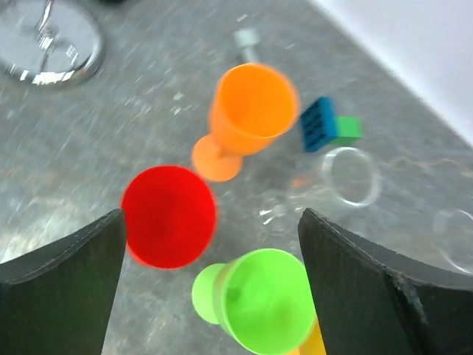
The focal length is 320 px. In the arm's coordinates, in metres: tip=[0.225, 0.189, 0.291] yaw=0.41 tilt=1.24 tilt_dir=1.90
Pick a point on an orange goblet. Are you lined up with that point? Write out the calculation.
Orange goblet: pixel (255, 110)
Where the gripper would land if it went straight down: (178, 247)
Error right in the picture ≈ 0.090 m
Error up in the picture ≈ 0.166 m
Picture right, in the arm's axes = (cos(yaw), sin(yaw)) = (cos(0.41), sin(0.41)) = (0.917, 0.399)
Picture up, in the arm's axes = (-sin(yaw), cos(yaw)) = (-0.399, 0.917)
Move = error right · picture right + error up · picture up = 0.090 · (0.917, 0.399) + 0.166 · (-0.399, 0.917) = (0.016, 0.188) m
New position = tip + move = (0.225, 0.189) + (0.016, 0.188) = (0.241, 0.377) m
Length of the move = √(0.016² + 0.188²) = 0.189 m
Lined up (within 0.02 m)? 0.189 ≥ 0.02, so no
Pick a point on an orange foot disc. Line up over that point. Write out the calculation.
Orange foot disc: pixel (218, 166)
Where the gripper would land if it went straight down: (178, 247)
Error right in the picture ≈ 0.071 m
Error up in the picture ≈ 0.135 m
Picture right, in the arm's axes = (cos(yaw), sin(yaw)) = (cos(0.41), sin(0.41)) = (0.917, 0.399)
Picture up, in the arm's axes = (-sin(yaw), cos(yaw)) = (-0.399, 0.917)
Move = error right · picture right + error up · picture up = 0.071 · (0.917, 0.399) + 0.135 · (-0.399, 0.917) = (0.011, 0.152) m
New position = tip + move = (0.225, 0.189) + (0.011, 0.152) = (0.236, 0.341) m
Length of the move = √(0.011² + 0.152²) = 0.152 m
Lined up before moving (within 0.02 m)? 0.152 ≥ 0.02, so no
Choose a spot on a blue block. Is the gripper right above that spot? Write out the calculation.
Blue block: pixel (318, 120)
Where the gripper would land if it went straight down: (178, 247)
Error right in the picture ≈ 0.211 m
Error up in the picture ≈ 0.203 m
Picture right, in the arm's axes = (cos(yaw), sin(yaw)) = (cos(0.41), sin(0.41)) = (0.917, 0.399)
Picture up, in the arm's axes = (-sin(yaw), cos(yaw)) = (-0.399, 0.917)
Move = error right · picture right + error up · picture up = 0.211 · (0.917, 0.399) + 0.203 · (-0.399, 0.917) = (0.112, 0.270) m
New position = tip + move = (0.225, 0.189) + (0.112, 0.270) = (0.337, 0.459) m
Length of the move = √(0.112² + 0.270²) = 0.292 m
Lined up (within 0.02 m)? 0.292 ≥ 0.02, so no
